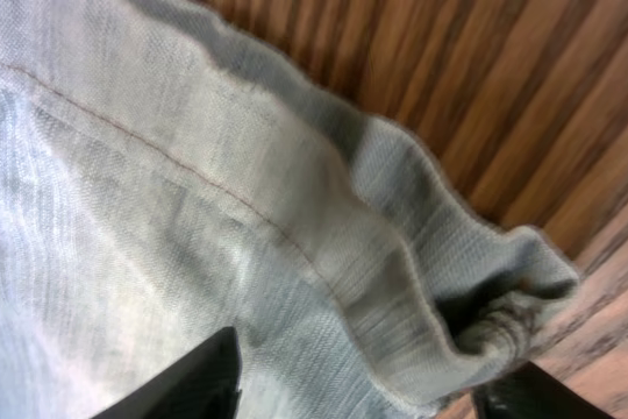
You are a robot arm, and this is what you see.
To point right at the denim, I need to shift 1.4 in left and 1.4 in up.
The photo places the denim at a depth of 3.6 in.
